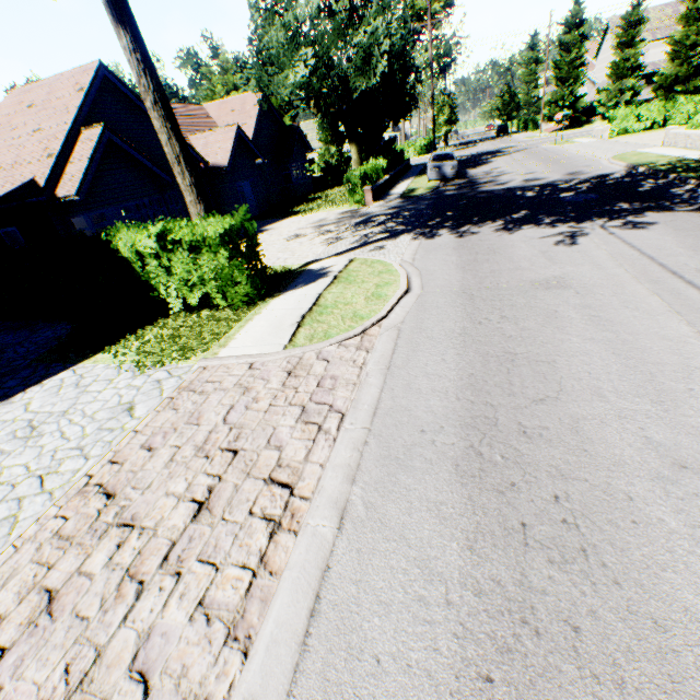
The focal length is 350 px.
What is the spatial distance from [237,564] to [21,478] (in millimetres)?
3808

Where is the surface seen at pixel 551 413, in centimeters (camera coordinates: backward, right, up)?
(-412, 238, -75)

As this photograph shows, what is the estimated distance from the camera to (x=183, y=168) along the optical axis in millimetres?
8305

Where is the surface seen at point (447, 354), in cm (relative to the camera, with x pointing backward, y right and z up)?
(-555, 155, -8)

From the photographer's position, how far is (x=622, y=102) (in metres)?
40.0

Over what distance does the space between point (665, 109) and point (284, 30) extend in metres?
29.1

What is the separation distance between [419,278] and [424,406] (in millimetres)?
4860

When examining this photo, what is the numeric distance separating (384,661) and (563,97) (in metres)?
56.3

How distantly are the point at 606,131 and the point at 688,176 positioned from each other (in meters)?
20.6

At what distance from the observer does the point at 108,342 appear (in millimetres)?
8398

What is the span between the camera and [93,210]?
1361 cm

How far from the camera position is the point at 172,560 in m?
3.29

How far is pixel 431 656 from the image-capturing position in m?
2.41

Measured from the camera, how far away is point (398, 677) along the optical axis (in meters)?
2.35

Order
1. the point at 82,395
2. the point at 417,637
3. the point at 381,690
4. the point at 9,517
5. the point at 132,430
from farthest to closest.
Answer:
the point at 82,395 → the point at 132,430 → the point at 9,517 → the point at 417,637 → the point at 381,690

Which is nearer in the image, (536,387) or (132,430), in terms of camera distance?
(536,387)

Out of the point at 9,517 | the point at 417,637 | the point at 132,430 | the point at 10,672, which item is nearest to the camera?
the point at 417,637

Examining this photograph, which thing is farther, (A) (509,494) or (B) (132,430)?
(B) (132,430)

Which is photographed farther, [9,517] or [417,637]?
[9,517]

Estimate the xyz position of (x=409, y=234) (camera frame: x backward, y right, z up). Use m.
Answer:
(-12.49, 2.13, 4.12)

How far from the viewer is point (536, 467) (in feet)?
11.6

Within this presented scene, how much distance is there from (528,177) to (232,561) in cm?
2194

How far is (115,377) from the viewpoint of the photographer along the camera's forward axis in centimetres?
686
